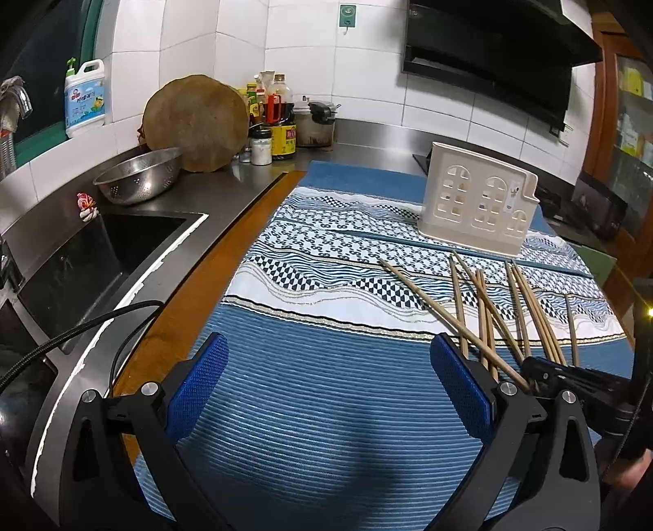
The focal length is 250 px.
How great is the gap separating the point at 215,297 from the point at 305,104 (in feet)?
2.84

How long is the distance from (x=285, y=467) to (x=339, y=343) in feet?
0.40

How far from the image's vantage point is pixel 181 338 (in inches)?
8.24

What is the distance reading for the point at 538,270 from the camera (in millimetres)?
331

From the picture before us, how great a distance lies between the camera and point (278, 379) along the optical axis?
18.8cm

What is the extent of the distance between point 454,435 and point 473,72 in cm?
124.6

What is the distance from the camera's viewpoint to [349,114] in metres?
0.99

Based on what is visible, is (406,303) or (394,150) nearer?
(406,303)

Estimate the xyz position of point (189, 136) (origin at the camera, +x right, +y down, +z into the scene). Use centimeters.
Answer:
(-40.8, -37.1, 58.2)

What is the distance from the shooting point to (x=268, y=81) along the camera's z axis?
88.0cm

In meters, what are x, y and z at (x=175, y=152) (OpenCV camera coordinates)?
(-0.456, -0.329, 0.592)

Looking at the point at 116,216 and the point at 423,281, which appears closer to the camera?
the point at 423,281

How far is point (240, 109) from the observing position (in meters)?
0.54

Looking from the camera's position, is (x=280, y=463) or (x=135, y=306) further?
(x=135, y=306)

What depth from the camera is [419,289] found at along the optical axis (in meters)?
0.27

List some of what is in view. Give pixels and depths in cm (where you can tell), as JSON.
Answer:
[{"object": "metal colander", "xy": [138, 175], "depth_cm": 42.6}, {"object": "chopsticks", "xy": [491, 309], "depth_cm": 24.8}, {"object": "holder", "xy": [477, 204], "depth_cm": 31.8}, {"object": "sink", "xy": [94, 253]}, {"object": "black cable", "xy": [82, 326]}, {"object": "round wooden board", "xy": [196, 122], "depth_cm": 55.5}]

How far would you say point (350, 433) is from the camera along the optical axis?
0.15 metres

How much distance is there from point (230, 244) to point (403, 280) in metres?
0.24
